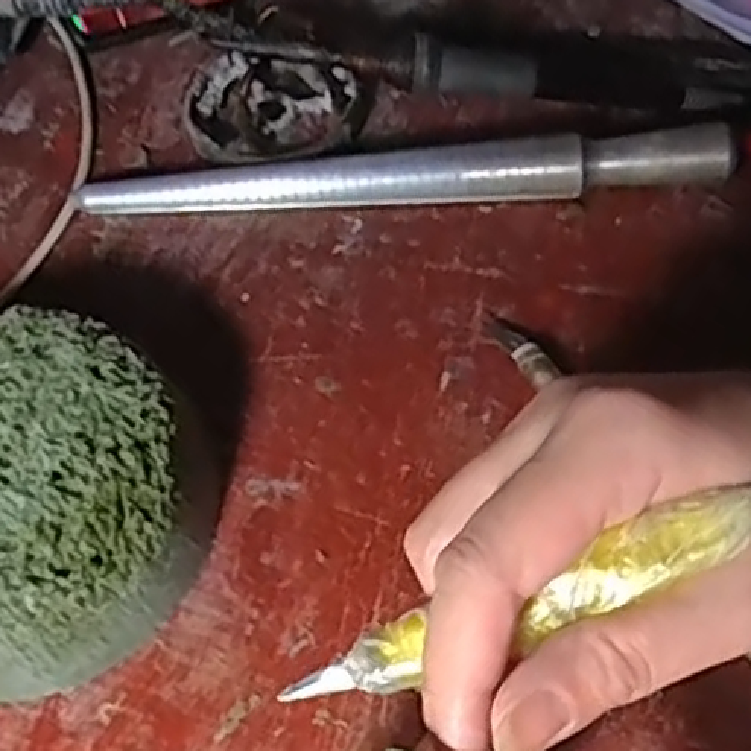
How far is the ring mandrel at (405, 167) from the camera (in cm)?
35.5
